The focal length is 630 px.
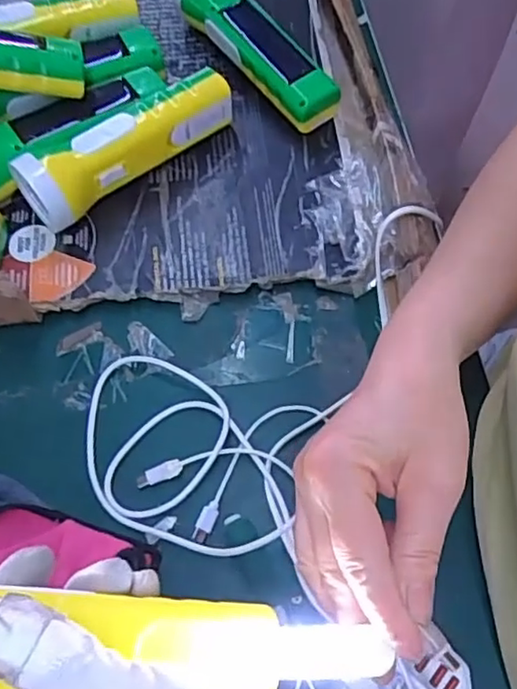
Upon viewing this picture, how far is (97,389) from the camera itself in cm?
43.2

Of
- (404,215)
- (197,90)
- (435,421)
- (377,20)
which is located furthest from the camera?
(377,20)

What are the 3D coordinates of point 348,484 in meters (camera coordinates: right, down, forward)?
(0.037, 0.058, 0.252)

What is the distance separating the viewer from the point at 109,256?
46.8 centimetres

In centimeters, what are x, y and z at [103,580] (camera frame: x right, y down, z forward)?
(-6.1, 9.4, 25.2)

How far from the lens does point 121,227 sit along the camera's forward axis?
480mm

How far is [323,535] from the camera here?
0.870ft

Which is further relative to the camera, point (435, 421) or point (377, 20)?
point (377, 20)

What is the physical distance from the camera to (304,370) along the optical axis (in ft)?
1.421

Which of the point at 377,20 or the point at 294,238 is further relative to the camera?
the point at 377,20

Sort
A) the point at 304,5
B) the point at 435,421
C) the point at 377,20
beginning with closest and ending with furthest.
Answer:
the point at 435,421, the point at 304,5, the point at 377,20

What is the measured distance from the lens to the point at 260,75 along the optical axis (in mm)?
508

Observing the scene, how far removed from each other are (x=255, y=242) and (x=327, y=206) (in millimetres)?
62

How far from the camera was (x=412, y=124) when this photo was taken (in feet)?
3.467

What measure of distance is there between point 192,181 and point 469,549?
0.333 meters

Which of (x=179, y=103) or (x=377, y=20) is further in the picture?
(x=377, y=20)

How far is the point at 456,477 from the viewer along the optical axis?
0.255 m

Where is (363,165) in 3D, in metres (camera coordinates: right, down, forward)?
(0.081, -0.136, 0.480)

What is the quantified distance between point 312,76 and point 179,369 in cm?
24.9

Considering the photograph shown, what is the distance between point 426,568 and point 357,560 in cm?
3.4

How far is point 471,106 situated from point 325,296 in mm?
732

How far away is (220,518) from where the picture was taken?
1.272 feet

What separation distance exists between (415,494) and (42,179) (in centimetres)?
32.6
